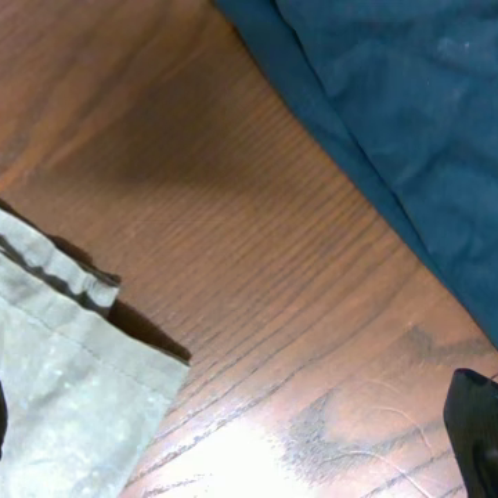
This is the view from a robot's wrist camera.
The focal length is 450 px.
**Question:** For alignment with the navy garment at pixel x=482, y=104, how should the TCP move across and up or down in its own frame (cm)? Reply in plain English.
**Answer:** Jog 13.3 cm right and 4.3 cm up.

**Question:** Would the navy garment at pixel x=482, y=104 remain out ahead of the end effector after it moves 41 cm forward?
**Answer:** nope

